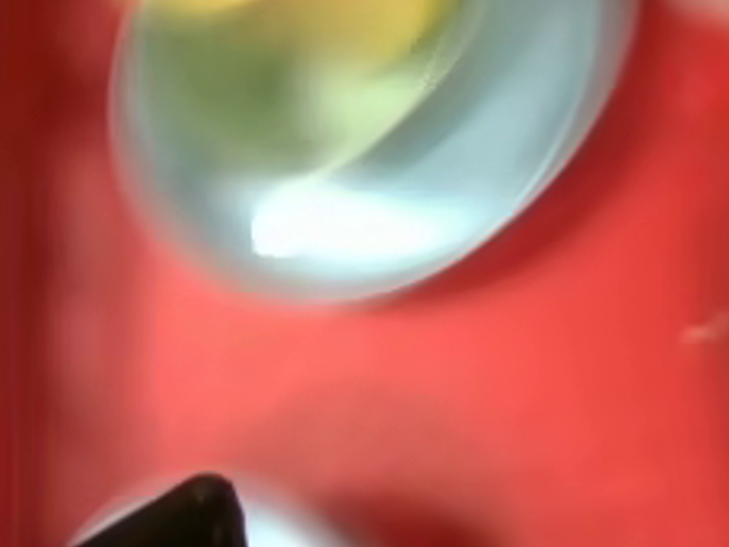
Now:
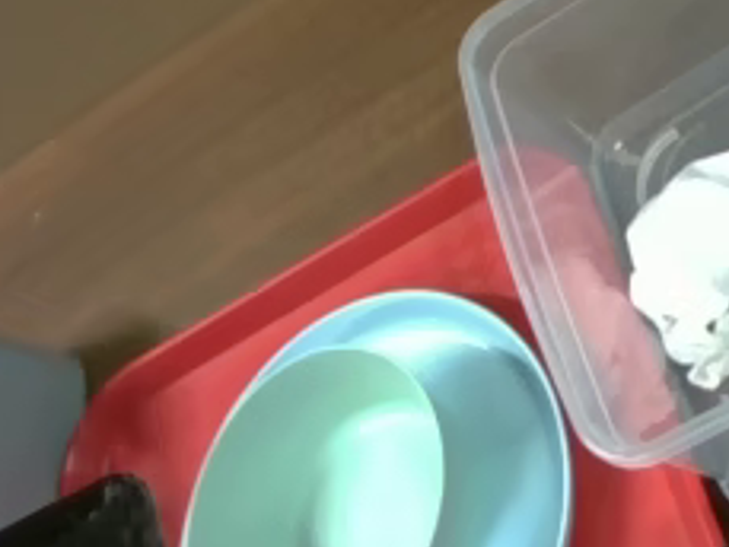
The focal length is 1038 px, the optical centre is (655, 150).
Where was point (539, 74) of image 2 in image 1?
out of view
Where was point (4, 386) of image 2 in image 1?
out of view
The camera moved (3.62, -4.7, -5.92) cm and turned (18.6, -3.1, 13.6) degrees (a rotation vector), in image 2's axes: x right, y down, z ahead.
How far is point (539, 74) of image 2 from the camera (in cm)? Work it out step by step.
Same point in image 1: out of view, so can't triangulate
Depth ≈ 40.0 cm
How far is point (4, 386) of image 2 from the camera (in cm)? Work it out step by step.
Same point in image 1: out of view, so can't triangulate
Depth ≈ 48.3 cm
